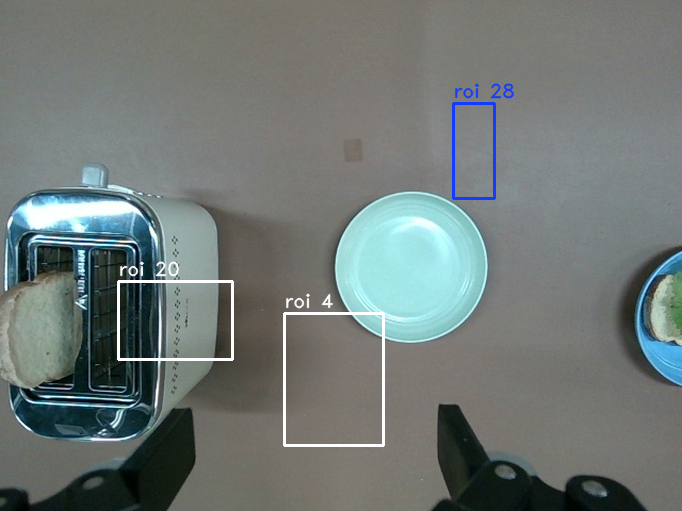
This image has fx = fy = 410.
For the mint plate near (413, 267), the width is 0.200 meters.
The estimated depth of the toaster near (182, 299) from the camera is 0.436 meters.
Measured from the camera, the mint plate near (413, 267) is 0.554 meters away.
